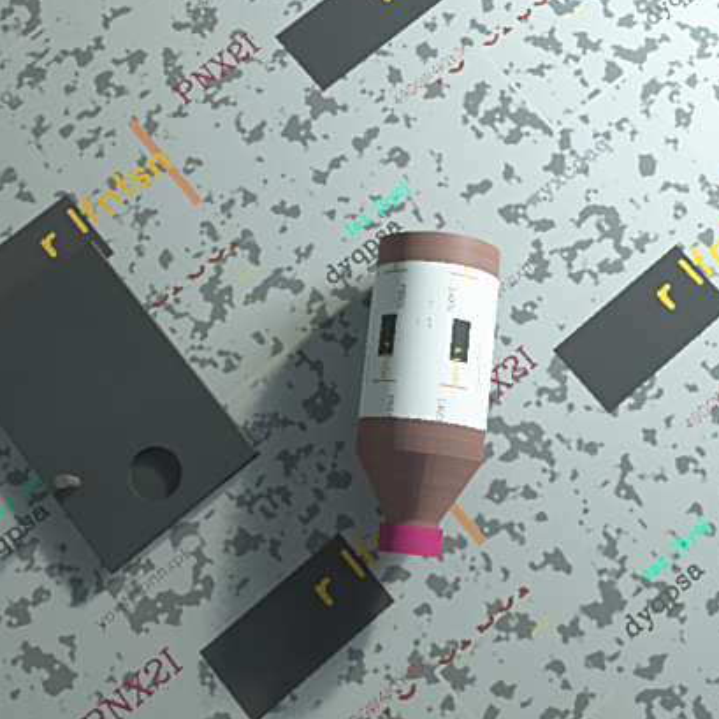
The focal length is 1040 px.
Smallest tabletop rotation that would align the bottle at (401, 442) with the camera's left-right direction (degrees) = 84
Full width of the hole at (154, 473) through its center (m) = 0.027
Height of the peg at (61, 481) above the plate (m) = 0.019
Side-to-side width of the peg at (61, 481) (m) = 0.006
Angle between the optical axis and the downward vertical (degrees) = 9
